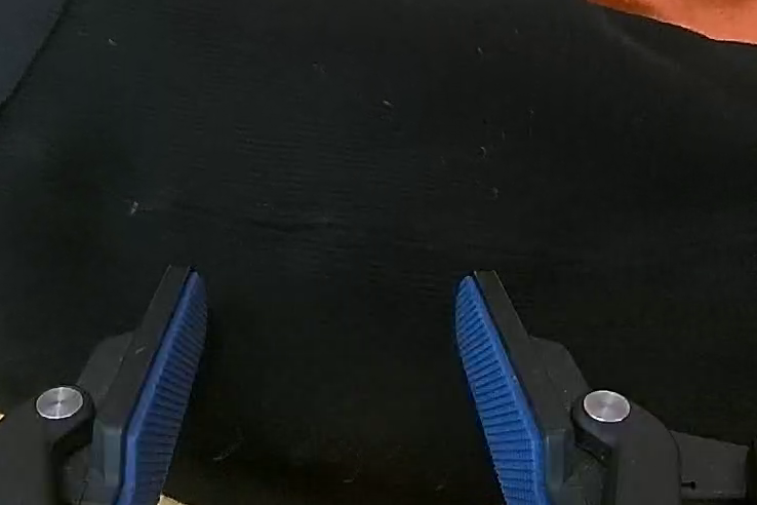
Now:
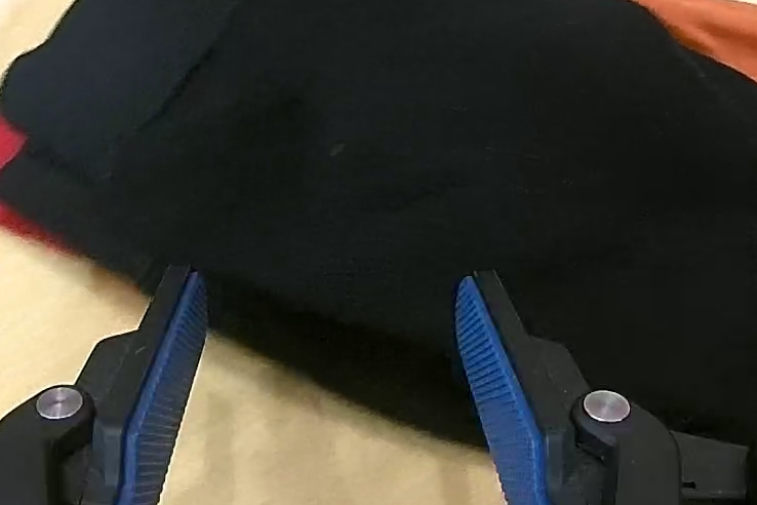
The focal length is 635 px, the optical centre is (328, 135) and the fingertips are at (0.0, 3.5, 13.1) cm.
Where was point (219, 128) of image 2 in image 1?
[7, 195]
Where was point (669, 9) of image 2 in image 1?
out of view
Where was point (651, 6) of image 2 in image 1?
out of view
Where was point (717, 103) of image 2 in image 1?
[661, 70]
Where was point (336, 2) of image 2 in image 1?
[144, 26]
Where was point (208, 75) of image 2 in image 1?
out of view
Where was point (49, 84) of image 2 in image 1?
out of view
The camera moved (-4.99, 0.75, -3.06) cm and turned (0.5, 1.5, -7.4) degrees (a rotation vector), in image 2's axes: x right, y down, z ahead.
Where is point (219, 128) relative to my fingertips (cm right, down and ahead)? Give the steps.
Same point in image 1: (7, 195)
Lens distortion: too large to triangulate
Estimated depth ~ 16.0 cm
Right of the camera = (x - centre x) * depth / focal length = (219 - 328) * 16.0 / 635 = -2.7 cm
Down from the camera = (y - centre y) * depth / focal length = (128 - 135) * 16.0 / 635 = -0.2 cm
Offset = (right, down, depth) - fingertips = (-2.7, -0.2, 16.0) - (0.0, 3.5, 13.1) = (-2.7, -3.7, 2.9) cm
Between the fingers? no
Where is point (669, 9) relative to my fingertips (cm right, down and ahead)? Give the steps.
Same point in image 1: out of view, so can't triangulate
Estimated depth ~ 23.9 cm
Right of the camera ~ 14.6 cm
Down from the camera ~ -5.4 cm
Offset = (right, down, depth) - fingertips = (14.6, -5.4, 23.9) - (0.0, 3.5, 13.1) = (14.6, -8.9, 10.8) cm
Between the fingers? no
